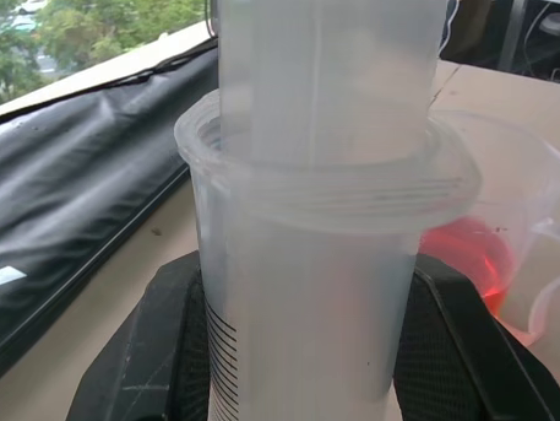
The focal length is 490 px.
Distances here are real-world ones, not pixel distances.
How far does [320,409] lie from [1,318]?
213 mm

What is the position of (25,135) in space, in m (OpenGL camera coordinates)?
(-0.193, 0.057, -0.366)

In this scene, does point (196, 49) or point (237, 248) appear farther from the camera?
point (196, 49)

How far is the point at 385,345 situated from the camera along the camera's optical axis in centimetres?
7.9

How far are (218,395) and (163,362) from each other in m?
0.028

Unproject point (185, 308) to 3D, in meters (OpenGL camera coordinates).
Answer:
(-0.014, -0.015, -0.073)

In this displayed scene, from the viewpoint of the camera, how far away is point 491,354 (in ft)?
0.209

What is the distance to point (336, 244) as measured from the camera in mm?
67

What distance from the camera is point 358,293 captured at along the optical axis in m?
0.071

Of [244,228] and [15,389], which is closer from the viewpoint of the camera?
[244,228]

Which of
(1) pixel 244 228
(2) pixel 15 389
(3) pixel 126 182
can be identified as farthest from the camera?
(3) pixel 126 182

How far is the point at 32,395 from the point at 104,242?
9.6cm

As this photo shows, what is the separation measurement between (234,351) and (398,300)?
27mm

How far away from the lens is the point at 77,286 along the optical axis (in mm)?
265

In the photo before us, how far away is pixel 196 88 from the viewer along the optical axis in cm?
45.5

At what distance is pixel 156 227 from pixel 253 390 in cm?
24.5

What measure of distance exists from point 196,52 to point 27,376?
15.03 inches

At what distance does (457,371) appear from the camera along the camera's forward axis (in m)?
0.064

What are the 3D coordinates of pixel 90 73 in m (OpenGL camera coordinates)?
(-0.195, 0.141, -0.503)

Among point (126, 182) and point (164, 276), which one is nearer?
point (164, 276)

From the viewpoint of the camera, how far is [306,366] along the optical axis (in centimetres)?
7.6

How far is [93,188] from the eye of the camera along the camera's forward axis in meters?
0.322

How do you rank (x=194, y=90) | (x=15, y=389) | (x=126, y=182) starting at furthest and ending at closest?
(x=194, y=90) → (x=126, y=182) → (x=15, y=389)
